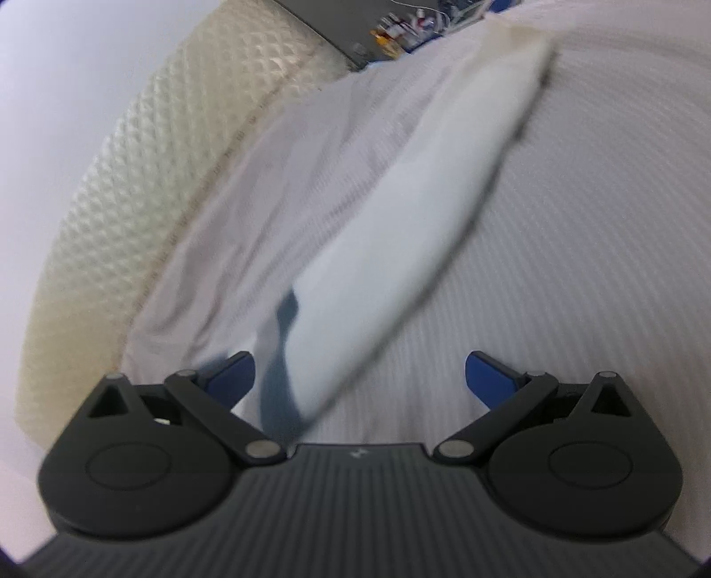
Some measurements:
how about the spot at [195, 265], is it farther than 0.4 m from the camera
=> Yes
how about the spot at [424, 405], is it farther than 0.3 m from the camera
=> No
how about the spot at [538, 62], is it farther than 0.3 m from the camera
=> No
